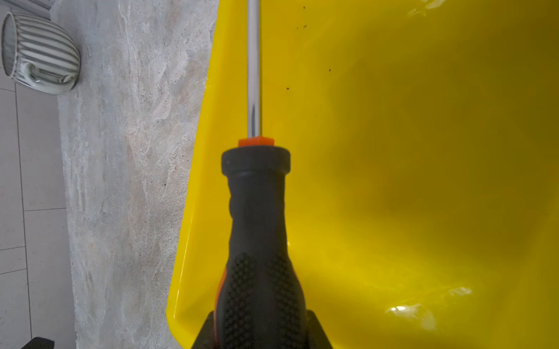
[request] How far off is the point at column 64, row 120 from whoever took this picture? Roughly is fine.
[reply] 44 centimeters
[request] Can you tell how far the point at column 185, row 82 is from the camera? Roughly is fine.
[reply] 26 centimeters
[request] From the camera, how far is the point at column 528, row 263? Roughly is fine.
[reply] 12 centimeters
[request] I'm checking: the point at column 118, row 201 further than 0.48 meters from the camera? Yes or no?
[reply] no
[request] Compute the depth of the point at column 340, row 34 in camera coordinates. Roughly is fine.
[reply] 16 centimeters
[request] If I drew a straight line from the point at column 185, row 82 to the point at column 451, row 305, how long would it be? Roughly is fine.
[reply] 28 centimeters
